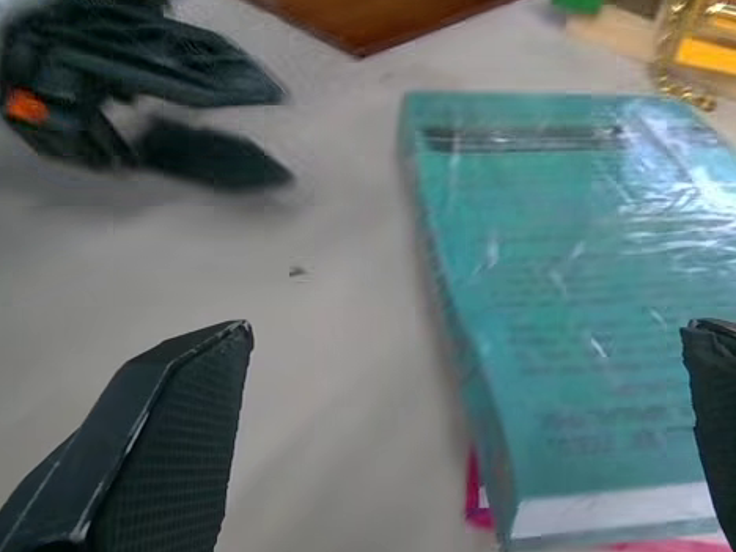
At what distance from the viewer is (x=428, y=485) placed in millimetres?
213

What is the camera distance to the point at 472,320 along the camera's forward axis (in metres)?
0.23

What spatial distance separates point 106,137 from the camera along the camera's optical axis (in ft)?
0.87

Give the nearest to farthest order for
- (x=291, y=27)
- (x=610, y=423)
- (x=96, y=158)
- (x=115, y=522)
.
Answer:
1. (x=115, y=522)
2. (x=610, y=423)
3. (x=96, y=158)
4. (x=291, y=27)

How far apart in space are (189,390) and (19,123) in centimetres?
21.9

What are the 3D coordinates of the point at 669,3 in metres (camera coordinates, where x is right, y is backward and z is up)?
(0.223, -0.444, 0.202)

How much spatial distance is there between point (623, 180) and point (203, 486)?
27.0cm

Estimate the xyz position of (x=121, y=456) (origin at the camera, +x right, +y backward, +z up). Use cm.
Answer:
(-2.5, -6.5, -1.8)

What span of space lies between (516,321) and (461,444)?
0.05m

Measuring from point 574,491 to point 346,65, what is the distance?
1.131ft

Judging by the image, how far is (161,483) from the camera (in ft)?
0.23

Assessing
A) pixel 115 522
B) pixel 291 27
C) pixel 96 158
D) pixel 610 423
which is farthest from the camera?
pixel 291 27

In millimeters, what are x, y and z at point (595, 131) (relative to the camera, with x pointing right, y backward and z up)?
(123, -327, 78)

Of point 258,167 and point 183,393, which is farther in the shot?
point 258,167

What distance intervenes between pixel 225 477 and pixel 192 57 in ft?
0.62

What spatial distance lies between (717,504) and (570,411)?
4.29 inches

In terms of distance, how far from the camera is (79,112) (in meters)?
0.25

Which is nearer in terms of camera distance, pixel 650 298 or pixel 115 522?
pixel 115 522

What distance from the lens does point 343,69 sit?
430 mm

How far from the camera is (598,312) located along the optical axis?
22.9 cm

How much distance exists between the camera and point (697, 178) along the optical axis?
0.30 meters

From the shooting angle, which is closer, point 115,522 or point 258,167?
point 115,522

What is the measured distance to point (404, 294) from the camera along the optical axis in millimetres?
284
